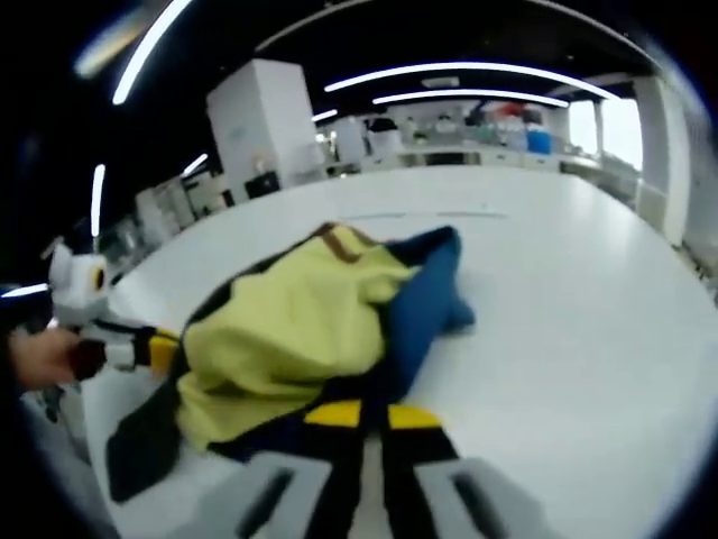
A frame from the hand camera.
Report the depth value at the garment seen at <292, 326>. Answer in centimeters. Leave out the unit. 11.0
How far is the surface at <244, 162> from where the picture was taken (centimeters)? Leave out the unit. 229.1
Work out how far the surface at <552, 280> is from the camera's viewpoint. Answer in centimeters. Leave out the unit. 17.7
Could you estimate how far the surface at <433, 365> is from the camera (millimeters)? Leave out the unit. 141
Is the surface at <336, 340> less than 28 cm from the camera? Yes
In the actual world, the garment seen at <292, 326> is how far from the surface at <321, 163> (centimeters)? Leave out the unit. 265.9
